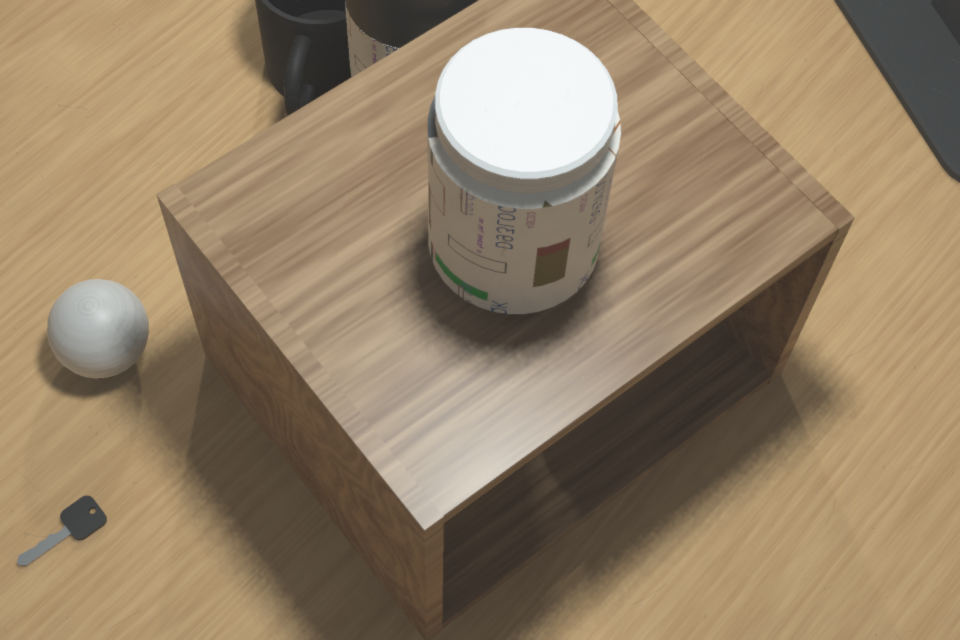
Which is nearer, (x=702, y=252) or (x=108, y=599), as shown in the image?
(x=702, y=252)

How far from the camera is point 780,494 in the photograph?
2.876 feet

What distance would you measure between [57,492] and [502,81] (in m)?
0.389

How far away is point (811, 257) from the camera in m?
0.785

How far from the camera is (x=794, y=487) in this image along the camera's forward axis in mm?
879

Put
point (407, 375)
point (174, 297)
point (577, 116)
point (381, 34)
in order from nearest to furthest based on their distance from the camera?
point (577, 116)
point (407, 375)
point (381, 34)
point (174, 297)

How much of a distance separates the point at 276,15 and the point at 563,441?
0.303 metres

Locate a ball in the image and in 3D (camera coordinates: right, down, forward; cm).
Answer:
[97, 328], at (-21.2, 0.5, 85.4)

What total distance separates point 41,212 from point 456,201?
39.7cm

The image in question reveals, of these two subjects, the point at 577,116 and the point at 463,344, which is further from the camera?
the point at 463,344

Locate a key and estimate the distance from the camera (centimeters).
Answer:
(73, 526), 85.4 centimeters

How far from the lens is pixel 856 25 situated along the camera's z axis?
1.021m

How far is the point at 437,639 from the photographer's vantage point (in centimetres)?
83.3

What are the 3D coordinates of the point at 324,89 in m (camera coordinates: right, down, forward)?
(-0.098, -0.145, 0.968)

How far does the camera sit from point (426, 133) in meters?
0.767

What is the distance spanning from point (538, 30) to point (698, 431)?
0.315m

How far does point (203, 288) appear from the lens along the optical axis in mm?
785

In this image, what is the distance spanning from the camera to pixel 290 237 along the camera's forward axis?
0.738m

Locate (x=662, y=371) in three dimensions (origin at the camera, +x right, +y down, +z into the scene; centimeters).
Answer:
(10.6, 3.0, 89.8)
